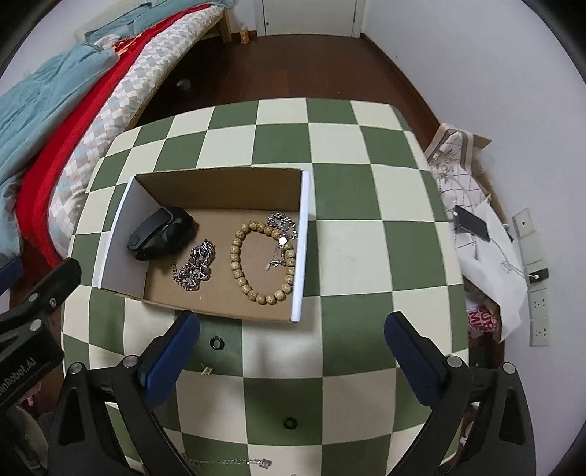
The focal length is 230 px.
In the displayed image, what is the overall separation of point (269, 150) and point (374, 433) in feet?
1.16

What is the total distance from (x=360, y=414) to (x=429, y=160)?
664 mm

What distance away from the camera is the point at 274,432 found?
0.17 meters

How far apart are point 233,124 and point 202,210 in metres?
0.15

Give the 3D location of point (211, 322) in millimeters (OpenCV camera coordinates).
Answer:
(-79, 72, 204)

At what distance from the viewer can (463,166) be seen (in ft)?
1.86

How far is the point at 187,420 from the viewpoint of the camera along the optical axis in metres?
0.17

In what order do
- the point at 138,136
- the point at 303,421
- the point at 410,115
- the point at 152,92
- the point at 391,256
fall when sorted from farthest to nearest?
the point at 410,115 > the point at 152,92 > the point at 138,136 > the point at 391,256 > the point at 303,421

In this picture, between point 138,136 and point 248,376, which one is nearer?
point 248,376

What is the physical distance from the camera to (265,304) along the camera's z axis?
0.21 meters

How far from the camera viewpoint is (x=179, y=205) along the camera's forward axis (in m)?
0.23

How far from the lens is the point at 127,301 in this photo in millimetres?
209

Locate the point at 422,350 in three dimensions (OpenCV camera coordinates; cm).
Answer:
(5.1, 4.0, 7.1)

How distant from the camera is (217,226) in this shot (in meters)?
0.23

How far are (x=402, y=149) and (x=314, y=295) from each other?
0.24m

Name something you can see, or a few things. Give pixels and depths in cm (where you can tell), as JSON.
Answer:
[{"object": "thin chain", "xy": [238, 462]}, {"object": "thin silver bracelet", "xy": [282, 227]}, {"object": "open cardboard box", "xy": [304, 234], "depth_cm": 15.6}, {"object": "wooden bead bracelet", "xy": [238, 256]}, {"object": "phone", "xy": [473, 223], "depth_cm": 49.0}, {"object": "green-and-cream checkered table", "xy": [366, 205], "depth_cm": 24.3}]

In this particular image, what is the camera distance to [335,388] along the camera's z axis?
18.2cm
